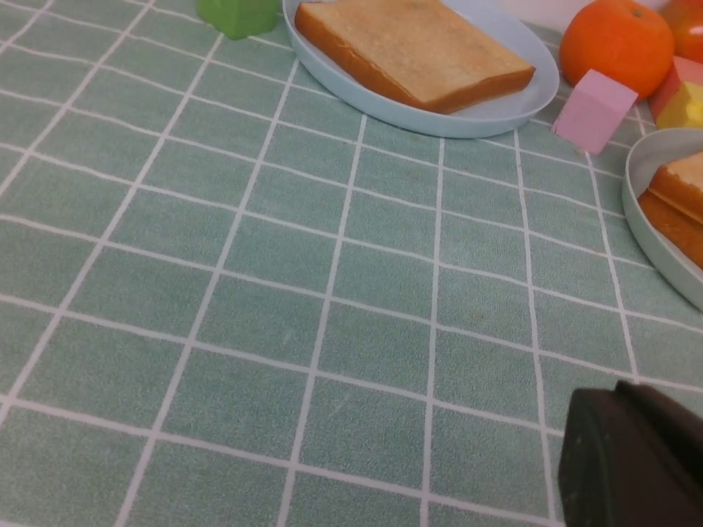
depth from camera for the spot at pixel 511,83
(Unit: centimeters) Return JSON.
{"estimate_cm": 41.8}
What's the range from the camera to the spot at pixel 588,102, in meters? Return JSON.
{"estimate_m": 0.399}
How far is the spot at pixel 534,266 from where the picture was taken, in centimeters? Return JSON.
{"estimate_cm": 33.3}
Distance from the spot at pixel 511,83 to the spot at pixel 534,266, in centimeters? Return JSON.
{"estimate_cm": 14.4}
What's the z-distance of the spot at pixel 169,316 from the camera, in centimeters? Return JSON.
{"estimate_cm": 26.1}
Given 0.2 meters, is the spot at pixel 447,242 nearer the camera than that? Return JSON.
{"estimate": false}
